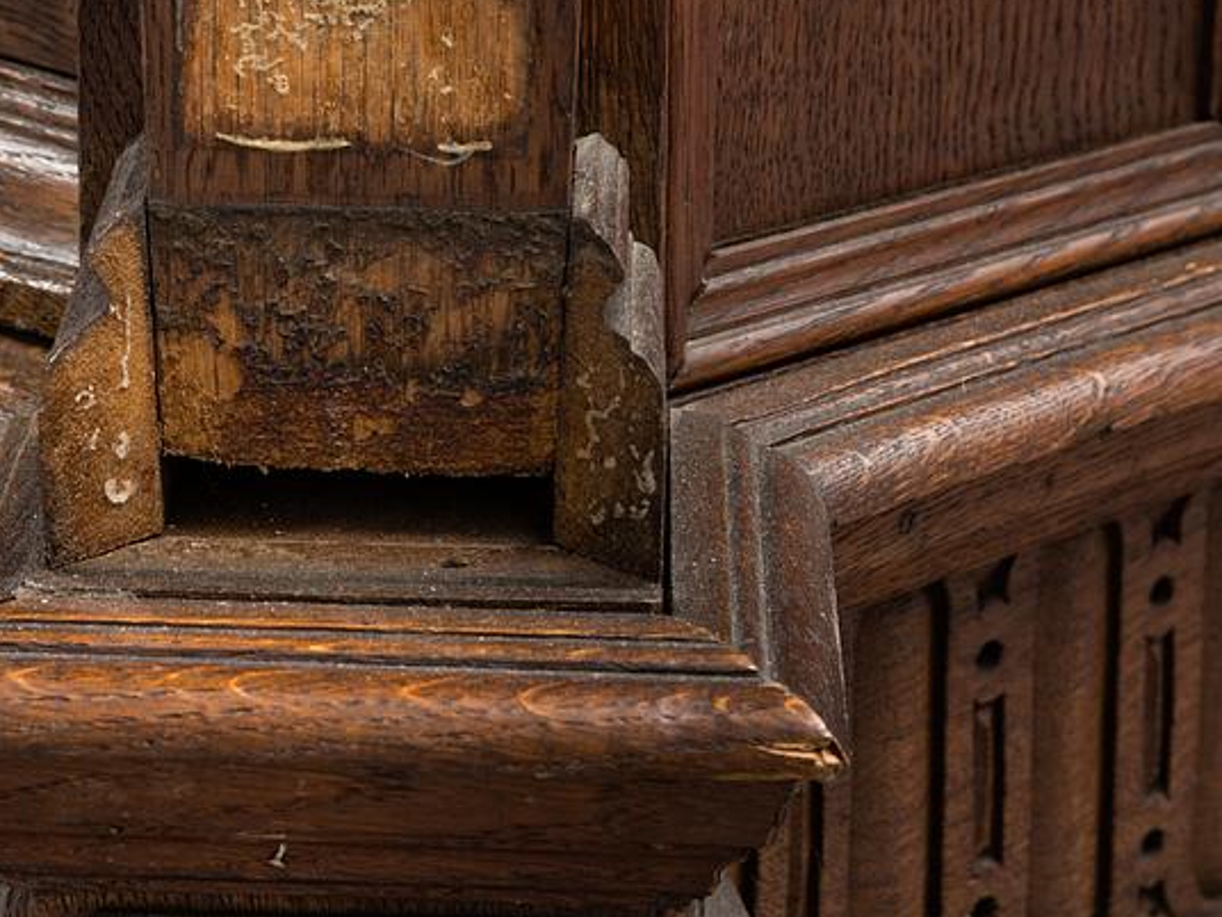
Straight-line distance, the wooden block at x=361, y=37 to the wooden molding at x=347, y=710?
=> approx. 15.0 centimetres
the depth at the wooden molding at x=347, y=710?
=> approx. 102.4 centimetres
